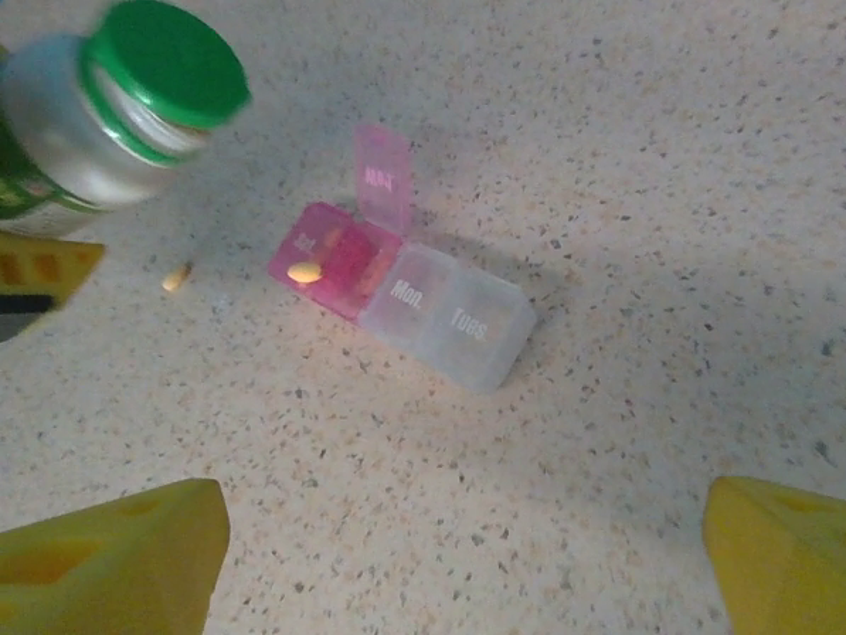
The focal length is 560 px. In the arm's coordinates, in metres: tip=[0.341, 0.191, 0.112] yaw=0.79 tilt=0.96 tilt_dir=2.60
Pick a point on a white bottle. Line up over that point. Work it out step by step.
White bottle: at (105, 111)
Going straight down, the gripper lands at: (566, 539)
Gap right in the picture ≈ -0.094 m
Gap up in the picture ≈ 0.102 m
Picture right, in the arm's axes = (cos(yaw), sin(yaw)) = (cos(0.79), sin(0.79)) = (0.704, 0.710)
Picture up, in the arm's axes = (-sin(yaw), cos(yaw)) = (-0.710, 0.704)
Move = gap right × picture right + gap up × picture up = -0.094 × (0.704, 0.710) + 0.102 × (-0.710, 0.704) = (-0.139, 0.005) m
Goal = tip + move = (0.341, 0.191) + (-0.139, 0.005) = (0.202, 0.196) m
Length of the move = √((-0.139)² + 0.005²) = 0.139 m
Lined up before the move (within 0.02 m)? 0.139 ≥ 0.02, so no
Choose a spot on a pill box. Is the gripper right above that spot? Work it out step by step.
Pill box: at (435, 308)
Going straight down, the gripper lands at: (566, 539)
Gap right in the picture ≈ -0.036 m
Gap up in the picture ≈ 0.078 m
Picture right, in the arm's axes = (cos(yaw), sin(yaw)) = (cos(0.79), sin(0.79)) = (0.704, 0.710)
Picture up, in the arm's axes = (-sin(yaw), cos(yaw)) = (-0.710, 0.704)
Move = gap right × picture right + gap up × picture up = -0.036 × (0.704, 0.710) + 0.078 × (-0.710, 0.704) = (-0.081, 0.029) m
Goal = tip + move = (0.341, 0.191) + (-0.081, 0.029) = (0.260, 0.220) m
Length of the move = √((-0.081)² + 0.029²) = 0.086 m
Lined up (within 0.02 m)? 0.086 ≥ 0.02, so no
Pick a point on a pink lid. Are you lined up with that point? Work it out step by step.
Pink lid: at (383, 152)
Going straight down, the gripper lands at: (566, 539)
Gap right in the picture ≈ -0.050 m
Gap up in the picture ≈ 0.135 m
Picture right, in the arm's axes = (cos(yaw), sin(yaw)) = (cos(0.79), sin(0.79)) = (0.704, 0.710)
Picture up, in the arm's axes = (-sin(yaw), cos(yaw)) = (-0.710, 0.704)
Move = gap right × picture right + gap up × picture up = -0.050 × (0.704, 0.710) + 0.135 × (-0.710, 0.704) = (-0.131, 0.060) m
Goal = tip + move = (0.341, 0.191) + (-0.131, 0.060) = (0.210, 0.251) m
Length of the move = √((-0.131)² + 0.060²) = 0.144 m
Lined up (within 0.02 m)? 0.144 ≥ 0.02, so no
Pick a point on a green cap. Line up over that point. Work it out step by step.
Green cap: at (165, 57)
Going straight down, the gripper lands at: (566, 539)
Gap right in the picture ≈ -0.079 m
Gap up in the picture ≈ 0.118 m
Picture right, in the arm's axes = (cos(yaw), sin(yaw)) = (cos(0.79), sin(0.79)) = (0.704, 0.710)
Picture up, in the arm's axes = (-sin(yaw), cos(yaw)) = (-0.710, 0.704)
Move = gap right × picture right + gap up × picture up = -0.079 × (0.704, 0.710) + 0.118 × (-0.710, 0.704) = (-0.139, 0.027) m
Goal = tip + move = (0.341, 0.191) + (-0.139, 0.027) = (0.202, 0.218) m
Length of the move = √((-0.139)² + 0.027²) = 0.142 m
Lined up before the move (within 0.02 m)? 0.142 ≥ 0.02, so no
